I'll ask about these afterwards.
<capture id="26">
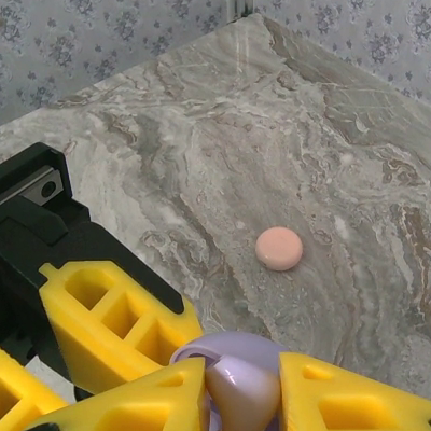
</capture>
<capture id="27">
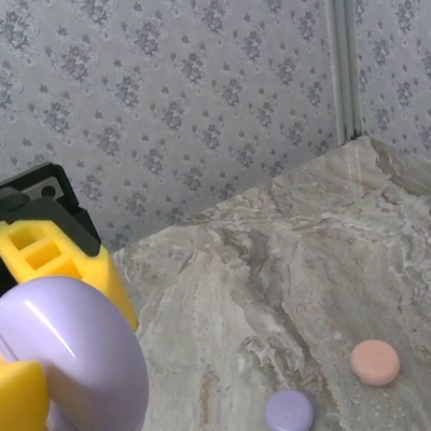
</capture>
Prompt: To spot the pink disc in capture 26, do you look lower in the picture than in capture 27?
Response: no

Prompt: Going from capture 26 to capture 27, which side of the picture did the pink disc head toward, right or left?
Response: right

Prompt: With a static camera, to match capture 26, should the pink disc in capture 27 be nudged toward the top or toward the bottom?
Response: toward the top

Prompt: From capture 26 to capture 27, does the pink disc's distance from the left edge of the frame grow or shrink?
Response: grow

